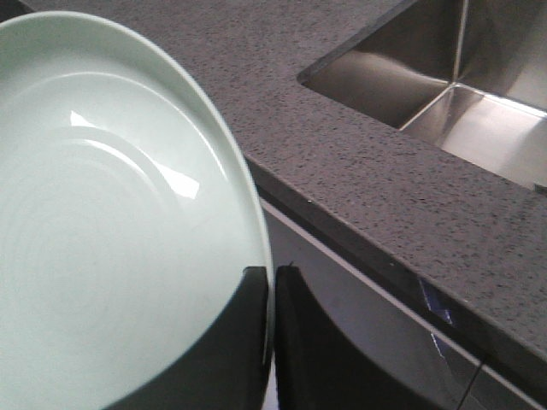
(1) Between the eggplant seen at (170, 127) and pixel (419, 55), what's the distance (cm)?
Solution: No eggplant in view, so I can't say.
(2) Locate the plate with one point.
Solution: (111, 222)
